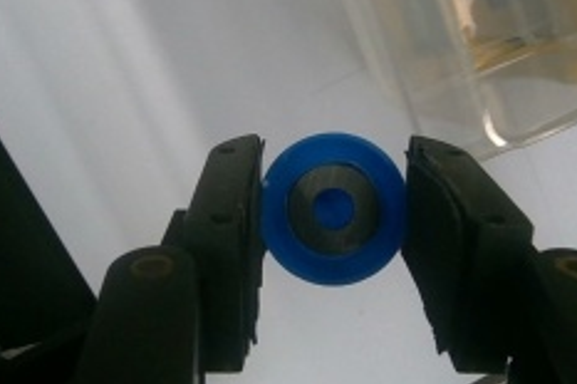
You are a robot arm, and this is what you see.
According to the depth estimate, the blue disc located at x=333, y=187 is 0.09 meters from the camera.
